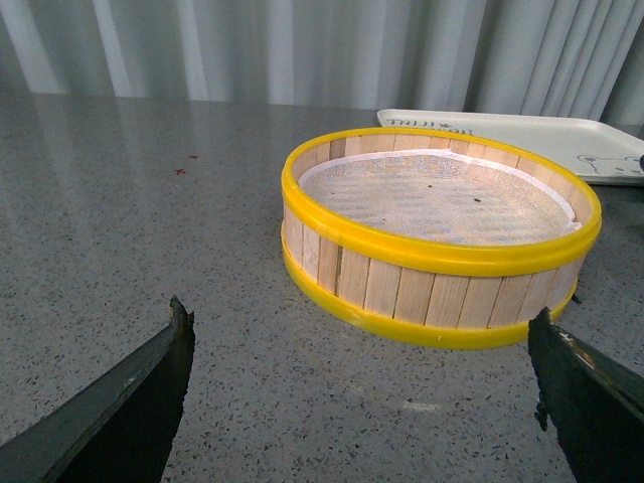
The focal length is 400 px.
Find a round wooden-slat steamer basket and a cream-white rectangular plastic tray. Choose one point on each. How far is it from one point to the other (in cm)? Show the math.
Round wooden-slat steamer basket: at (408, 289), depth ~ 21.6 cm
Cream-white rectangular plastic tray: at (600, 153), depth ~ 57.8 cm
Offset across the image ~ 39.2 cm
Depth offset = 57.8 - 21.6 = 36.2 cm
Distance = sqrt(offset across the image**2 + depth offset**2) = sqrt(39.2**2 + 36.2**2) = 53.4 cm
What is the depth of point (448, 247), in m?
0.201
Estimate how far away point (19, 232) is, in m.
0.319
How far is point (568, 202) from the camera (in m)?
0.298
